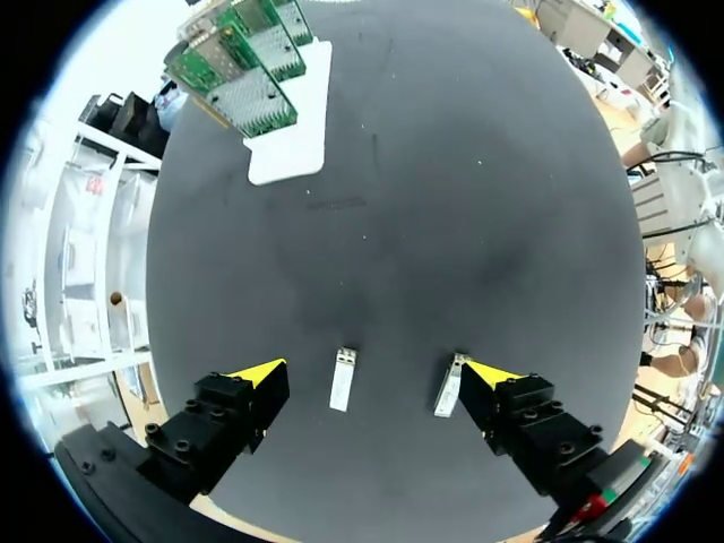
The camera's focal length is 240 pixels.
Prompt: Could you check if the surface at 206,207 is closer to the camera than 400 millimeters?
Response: yes

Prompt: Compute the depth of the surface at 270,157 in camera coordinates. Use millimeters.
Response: roughly 202 millimeters

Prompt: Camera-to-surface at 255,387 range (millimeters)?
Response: roughly 71 millimeters

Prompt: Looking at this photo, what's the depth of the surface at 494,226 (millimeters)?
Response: roughly 176 millimeters

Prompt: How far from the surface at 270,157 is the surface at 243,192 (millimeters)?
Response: roughly 46 millimeters

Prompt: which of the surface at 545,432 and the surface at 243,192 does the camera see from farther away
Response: the surface at 243,192

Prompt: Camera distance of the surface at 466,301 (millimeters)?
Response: roughly 177 millimeters

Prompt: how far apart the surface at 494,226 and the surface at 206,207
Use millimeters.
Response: roughly 297 millimeters

